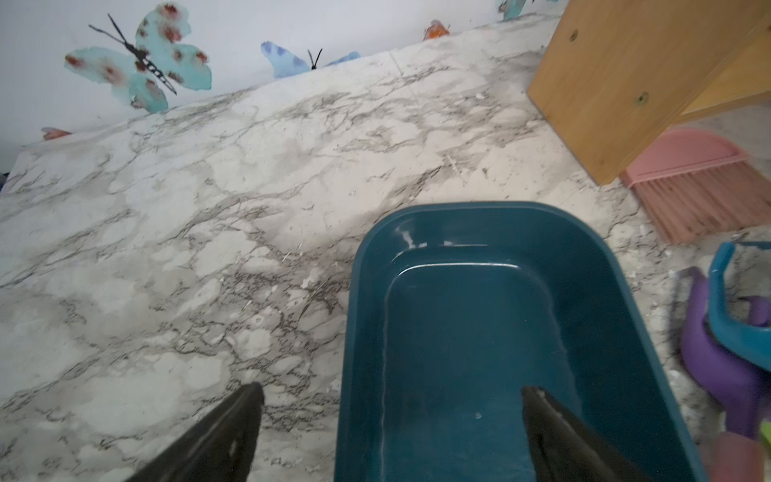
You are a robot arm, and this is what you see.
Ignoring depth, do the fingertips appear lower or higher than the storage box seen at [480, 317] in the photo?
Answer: Lower
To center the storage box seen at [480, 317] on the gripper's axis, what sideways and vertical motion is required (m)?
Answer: Right 0.072 metres; down 0.056 metres
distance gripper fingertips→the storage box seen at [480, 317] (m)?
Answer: Roughly 0.140 metres
